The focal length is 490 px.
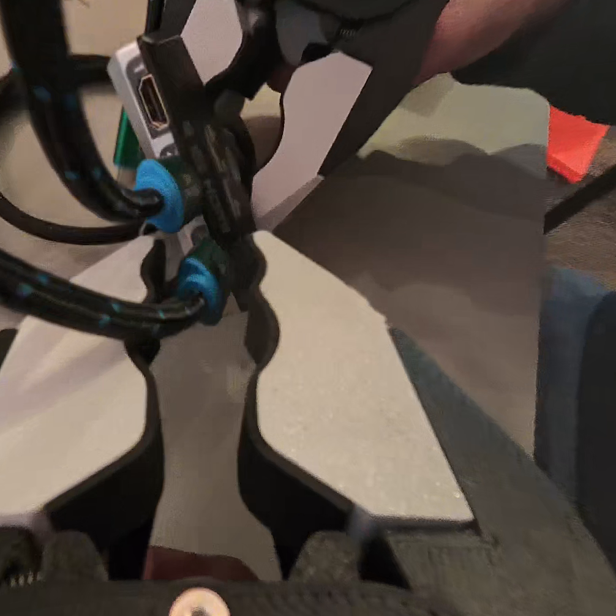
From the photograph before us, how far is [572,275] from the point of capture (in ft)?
1.312

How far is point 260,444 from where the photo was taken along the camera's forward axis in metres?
0.072

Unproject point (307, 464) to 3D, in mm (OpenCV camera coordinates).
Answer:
(-1, 22, 71)

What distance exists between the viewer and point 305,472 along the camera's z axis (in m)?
0.070

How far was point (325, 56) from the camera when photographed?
0.635 ft

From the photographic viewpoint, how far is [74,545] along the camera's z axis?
0.055m

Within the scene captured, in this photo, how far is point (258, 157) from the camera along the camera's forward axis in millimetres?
268

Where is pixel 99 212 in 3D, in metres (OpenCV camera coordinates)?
(-0.035, -0.016, 0.076)

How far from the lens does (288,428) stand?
0.248 ft

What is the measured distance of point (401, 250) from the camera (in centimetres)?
27.9

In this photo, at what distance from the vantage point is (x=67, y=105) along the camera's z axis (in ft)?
0.177
